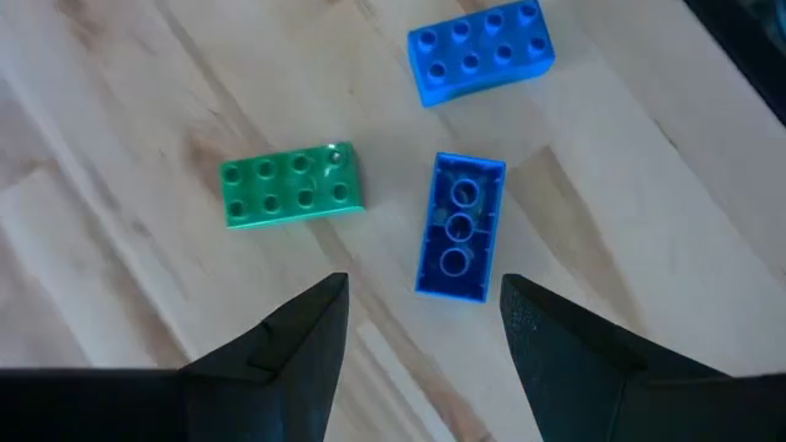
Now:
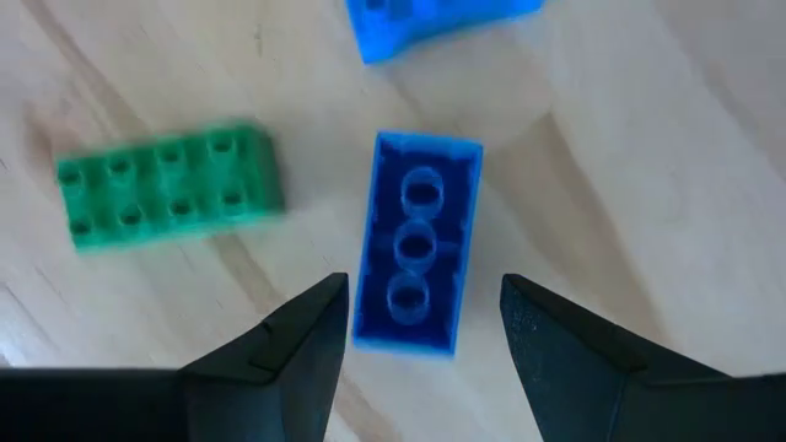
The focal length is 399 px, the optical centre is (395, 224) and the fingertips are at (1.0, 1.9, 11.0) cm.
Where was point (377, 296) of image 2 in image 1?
[436, 258]
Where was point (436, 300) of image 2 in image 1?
[474, 265]
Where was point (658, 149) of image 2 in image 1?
[625, 172]
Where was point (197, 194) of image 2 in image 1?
[315, 189]
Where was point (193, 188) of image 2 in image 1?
[313, 185]
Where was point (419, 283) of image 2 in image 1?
[462, 253]
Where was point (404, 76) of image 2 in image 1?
[449, 116]
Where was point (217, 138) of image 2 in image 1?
[331, 152]
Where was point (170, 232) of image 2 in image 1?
[295, 215]
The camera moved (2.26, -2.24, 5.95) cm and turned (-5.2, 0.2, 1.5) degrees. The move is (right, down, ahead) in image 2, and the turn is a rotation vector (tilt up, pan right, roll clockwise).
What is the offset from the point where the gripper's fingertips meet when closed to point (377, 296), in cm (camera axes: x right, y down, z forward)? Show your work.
Match in image 1: (436, 258)
Lens distortion: small
With the camera's turn undone = (436, 258) rotated by (5.2, -0.2, -1.5) degrees = (435, 221)
Disparity in y = 221 - 296 = -75 px
Pixels from centre = 221 - 224 = -3 px
Depth = (focal length × move down - pixels from centre × move ahead) / disparity = (399 × (-2.24) - (-3) × 5.95) / (-75) = (-893.76 - (-17.85)) / (-75) = -875.91 / (-75) = 11.7 cm
Right of the camera = (x - centre x) × depth / focal length = (377 - 395) × 11.7 / 399 = -0.5 cm
Down from the camera = (y - centre y) × depth / focal length = (296 - 224) × 11.7 / 399 = 2.1 cm
From the fingertips = (right, down, depth) - fingertips = (-0.5, 2.1, 11.7) - (1.0, 1.9, 11.0) = (-1.5, 0.2, 0.7) cm
Between the fingers? maybe
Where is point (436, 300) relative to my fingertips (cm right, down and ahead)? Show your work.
Match in image 1: (474, 265)
Lens distortion: small
With the camera's turn undone = (474, 265) rotated by (5.2, -0.2, -1.5) degrees = (473, 227)
Disparity in y = 227 - 300 = -73 px
Pixels from centre = 227 - 224 = 3 px
Depth = (focal length × move down - pixels from centre × move ahead) / disparity = (399 × (-2.24) - 3 × 5.95) / (-73) = (-893.76 - 17.85) / (-73) = -911.61 / (-73) = 12.5 cm
Right of the camera = (x - centre x) × depth / focal length = (436 - 395) × 12.5 / 399 = 1.3 cm
Down from the camera = (y - centre y) × depth / focal length = (300 - 224) × 12.5 / 399 = 2.4 cm
From the fingertips = (right, down, depth) - fingertips = (1.3, 2.4, 12.5) - (1.0, 1.9, 11.0) = (0.3, 0.5, 1.5) cm
Between the fingers? maybe
